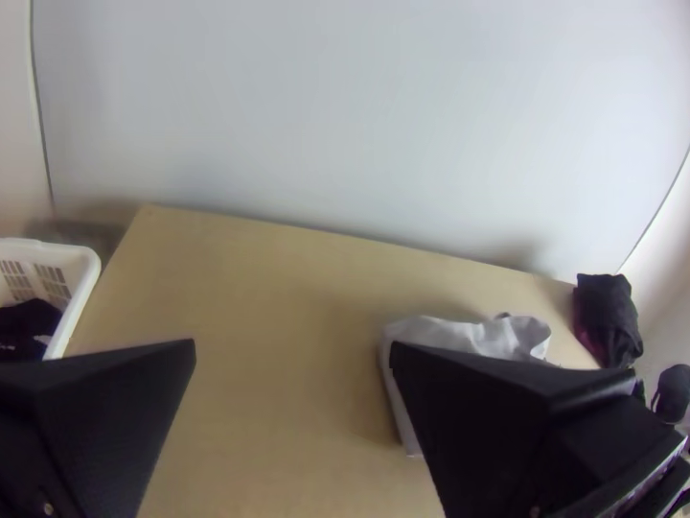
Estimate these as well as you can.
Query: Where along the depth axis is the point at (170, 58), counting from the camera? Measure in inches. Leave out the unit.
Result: 18.2
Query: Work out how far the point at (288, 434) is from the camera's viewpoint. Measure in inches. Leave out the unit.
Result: 13.4
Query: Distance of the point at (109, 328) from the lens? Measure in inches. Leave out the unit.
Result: 14.0
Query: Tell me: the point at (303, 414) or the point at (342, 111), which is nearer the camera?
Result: point at (303, 414)
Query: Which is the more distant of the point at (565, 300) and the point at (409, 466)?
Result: point at (565, 300)
